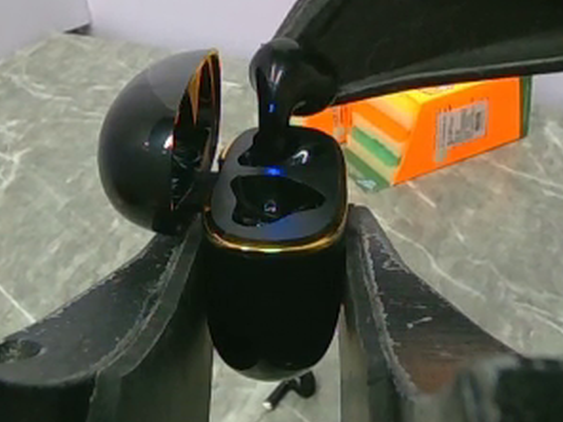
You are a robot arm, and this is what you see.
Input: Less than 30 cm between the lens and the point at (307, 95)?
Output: yes
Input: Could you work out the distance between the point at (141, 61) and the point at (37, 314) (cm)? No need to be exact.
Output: Looks like 40 cm.
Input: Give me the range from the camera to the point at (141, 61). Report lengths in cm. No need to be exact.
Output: I'd estimate 83 cm.
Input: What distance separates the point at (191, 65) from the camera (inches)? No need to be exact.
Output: Around 5 in.
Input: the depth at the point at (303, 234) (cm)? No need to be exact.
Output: Depth: 11 cm.
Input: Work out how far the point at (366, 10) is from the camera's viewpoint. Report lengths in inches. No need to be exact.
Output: I'd say 6 in.
